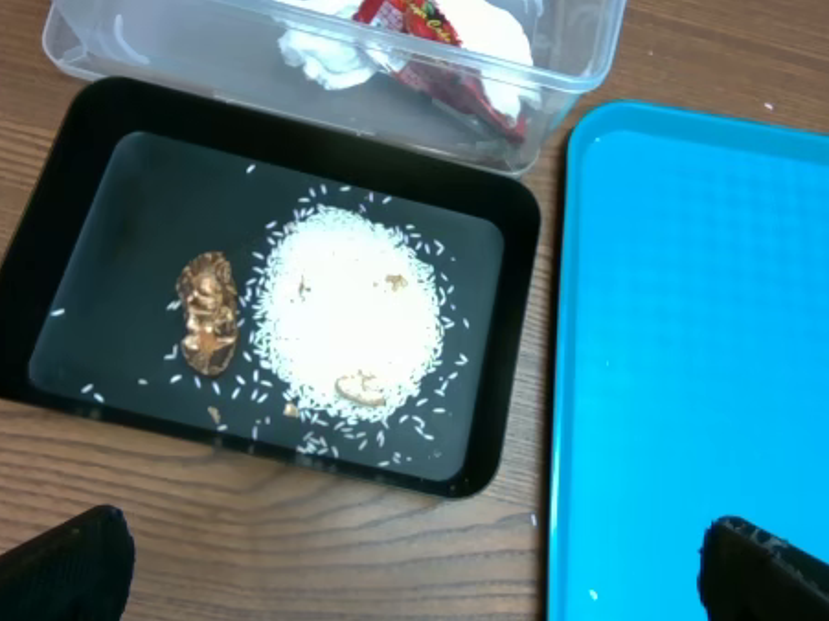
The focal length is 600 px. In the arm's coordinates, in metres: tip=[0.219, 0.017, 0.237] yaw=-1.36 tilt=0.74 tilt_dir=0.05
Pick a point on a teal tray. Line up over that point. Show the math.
Teal tray: at (778, 357)
Spot straight below the gripper: (352, 507)
Error right in the image ~ 0.271 m
Error up in the image ~ 0.094 m
Image right, in the arm's axes = (cos(yaw), sin(yaw)) = (cos(-1.36), sin(-1.36)) = (0.209, -0.978)
Image up, in the arm's axes = (-sin(yaw), cos(yaw)) = (0.978, 0.209)
Move = error right * image right + error up * image up = 0.271 * (0.209, -0.978) + 0.094 * (0.978, 0.209) = (0.149, -0.245) m
Goal = tip + move = (0.219, 0.017) + (0.149, -0.245) = (0.368, -0.228) m
Length of the move = sqrt(0.149**2 + (-0.245)**2) = 0.287 m
Already lined up (within 0.02 m)? 0.287 >= 0.02, so no
